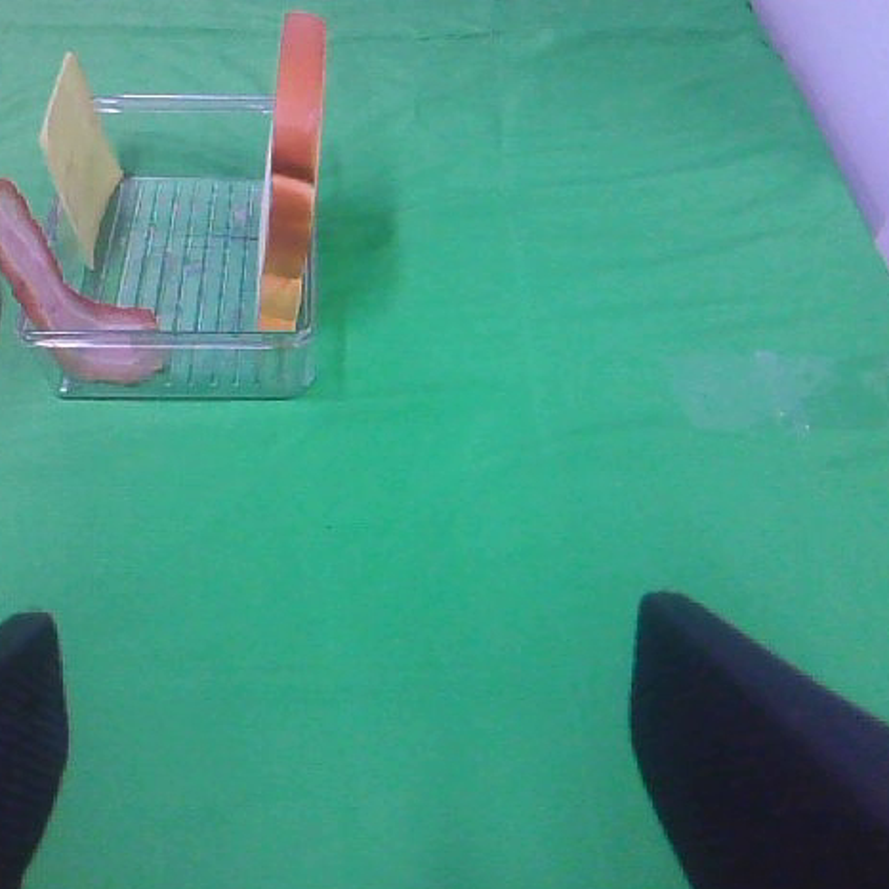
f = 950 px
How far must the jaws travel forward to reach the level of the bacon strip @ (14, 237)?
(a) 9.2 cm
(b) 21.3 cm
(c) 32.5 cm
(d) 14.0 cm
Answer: (c)
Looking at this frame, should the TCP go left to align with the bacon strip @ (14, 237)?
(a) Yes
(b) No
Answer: (a)
